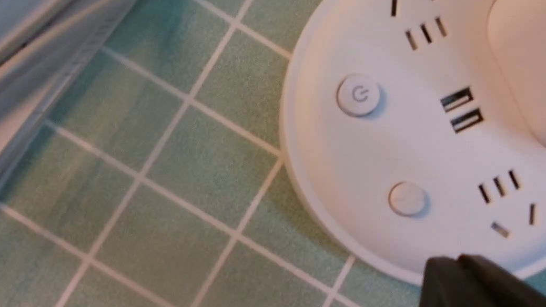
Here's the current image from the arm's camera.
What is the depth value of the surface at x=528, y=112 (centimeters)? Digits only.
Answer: 17.6
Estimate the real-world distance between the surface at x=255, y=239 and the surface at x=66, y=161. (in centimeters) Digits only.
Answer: 8.5
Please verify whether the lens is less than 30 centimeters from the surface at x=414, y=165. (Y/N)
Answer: Y
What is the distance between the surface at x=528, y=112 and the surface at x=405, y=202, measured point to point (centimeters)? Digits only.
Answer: 5.6
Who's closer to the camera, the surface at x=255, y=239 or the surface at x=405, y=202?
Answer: surface at x=405, y=202
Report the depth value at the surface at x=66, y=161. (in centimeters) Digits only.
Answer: 19.9
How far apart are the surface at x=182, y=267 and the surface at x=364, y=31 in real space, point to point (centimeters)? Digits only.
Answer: 11.9
